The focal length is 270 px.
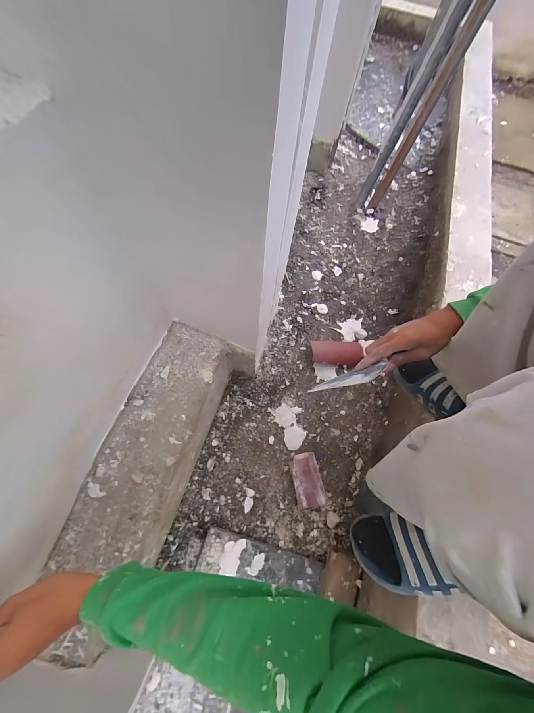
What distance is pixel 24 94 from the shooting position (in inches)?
8.89

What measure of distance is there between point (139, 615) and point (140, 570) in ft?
0.166

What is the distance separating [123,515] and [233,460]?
0.286 meters

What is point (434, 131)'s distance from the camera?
3.588 feet

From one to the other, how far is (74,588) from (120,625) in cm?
7.1

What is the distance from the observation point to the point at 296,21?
180 mm

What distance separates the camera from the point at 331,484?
713 mm

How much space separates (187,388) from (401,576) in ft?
1.599

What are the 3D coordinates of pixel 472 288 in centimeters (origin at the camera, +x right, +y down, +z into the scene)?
(50.0, -16.6, 65.9)

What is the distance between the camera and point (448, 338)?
41.9 cm

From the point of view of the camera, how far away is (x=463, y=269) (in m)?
0.682

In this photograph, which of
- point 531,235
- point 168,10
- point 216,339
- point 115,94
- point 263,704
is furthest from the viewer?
point 531,235

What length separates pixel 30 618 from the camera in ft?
0.929

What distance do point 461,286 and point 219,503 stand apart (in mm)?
792

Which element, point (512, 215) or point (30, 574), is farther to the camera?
point (512, 215)

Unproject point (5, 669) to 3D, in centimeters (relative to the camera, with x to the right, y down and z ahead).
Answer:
(-26.3, 31.5, 27.0)

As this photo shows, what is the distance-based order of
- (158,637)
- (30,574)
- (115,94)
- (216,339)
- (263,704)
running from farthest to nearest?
(216,339) → (30,574) → (158,637) → (115,94) → (263,704)

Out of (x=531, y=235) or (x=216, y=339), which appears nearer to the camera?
(x=216, y=339)

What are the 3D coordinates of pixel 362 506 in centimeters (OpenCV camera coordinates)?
(24.2, 38.1, 68.7)

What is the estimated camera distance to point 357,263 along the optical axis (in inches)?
35.89

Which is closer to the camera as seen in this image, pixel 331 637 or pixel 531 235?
pixel 331 637

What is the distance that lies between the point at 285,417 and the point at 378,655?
57.2cm

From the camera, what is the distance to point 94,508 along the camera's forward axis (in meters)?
0.469
